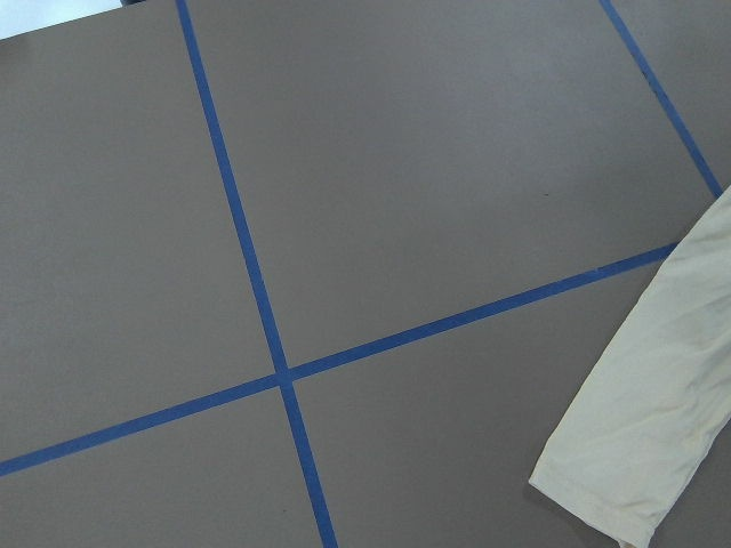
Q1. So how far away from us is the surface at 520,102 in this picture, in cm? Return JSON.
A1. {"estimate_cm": 48.9}

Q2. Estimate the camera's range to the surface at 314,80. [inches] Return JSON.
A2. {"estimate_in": 19.5}

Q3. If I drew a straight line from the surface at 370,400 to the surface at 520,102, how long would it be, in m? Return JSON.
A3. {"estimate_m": 0.302}

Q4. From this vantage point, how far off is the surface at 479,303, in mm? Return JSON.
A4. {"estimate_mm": 432}

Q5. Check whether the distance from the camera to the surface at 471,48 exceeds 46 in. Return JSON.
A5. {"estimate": false}

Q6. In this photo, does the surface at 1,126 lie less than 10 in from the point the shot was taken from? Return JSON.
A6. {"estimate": false}

